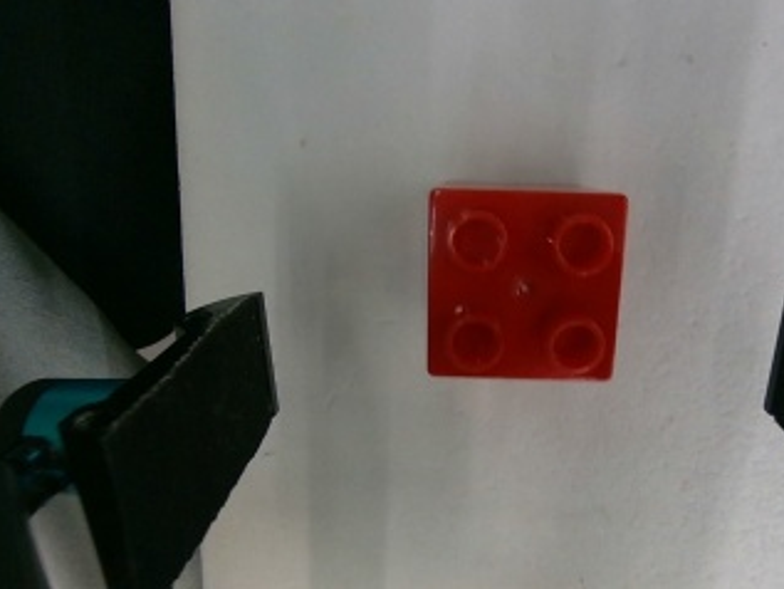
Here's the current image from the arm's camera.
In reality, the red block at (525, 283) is 3.1 cm wide.
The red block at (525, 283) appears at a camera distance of 8.9 cm.
